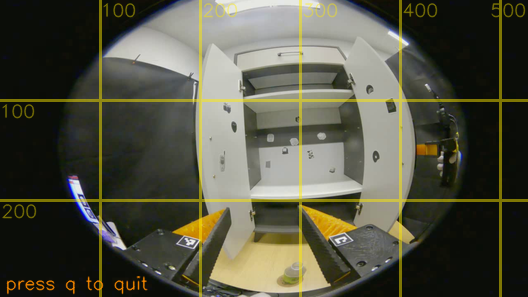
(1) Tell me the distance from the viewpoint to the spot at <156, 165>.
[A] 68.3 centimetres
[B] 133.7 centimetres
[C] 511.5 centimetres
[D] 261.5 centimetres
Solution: A
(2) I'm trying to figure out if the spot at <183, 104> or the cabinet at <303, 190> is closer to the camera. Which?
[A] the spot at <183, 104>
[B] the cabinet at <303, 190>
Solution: B
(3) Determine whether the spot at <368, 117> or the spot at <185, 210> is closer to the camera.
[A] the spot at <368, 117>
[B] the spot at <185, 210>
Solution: A
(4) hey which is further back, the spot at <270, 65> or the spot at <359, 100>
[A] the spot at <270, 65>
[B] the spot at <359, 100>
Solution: A
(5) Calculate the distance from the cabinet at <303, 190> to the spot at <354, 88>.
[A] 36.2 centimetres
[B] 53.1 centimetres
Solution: B
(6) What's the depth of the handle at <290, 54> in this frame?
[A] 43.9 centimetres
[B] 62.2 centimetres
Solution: A
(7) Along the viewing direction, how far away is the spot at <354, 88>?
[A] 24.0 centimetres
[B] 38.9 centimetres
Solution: B
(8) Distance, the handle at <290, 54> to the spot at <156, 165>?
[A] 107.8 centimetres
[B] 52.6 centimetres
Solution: A
